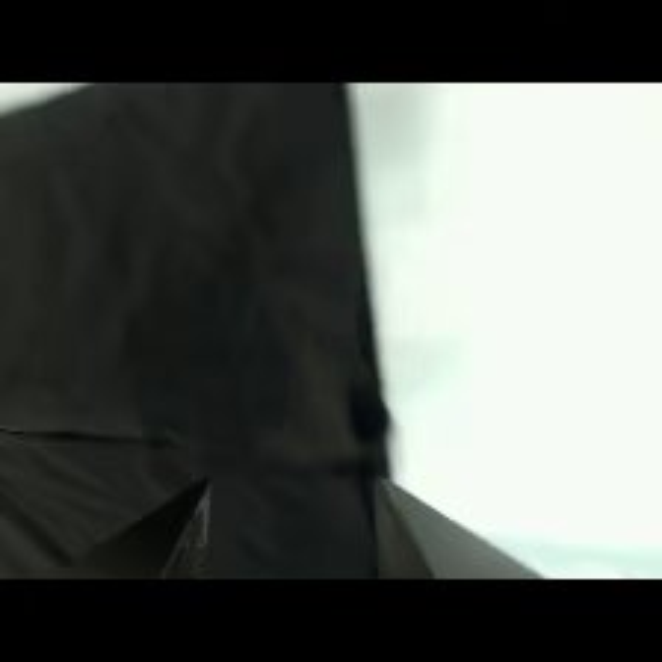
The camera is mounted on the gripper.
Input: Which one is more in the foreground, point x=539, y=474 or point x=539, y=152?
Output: point x=539, y=152
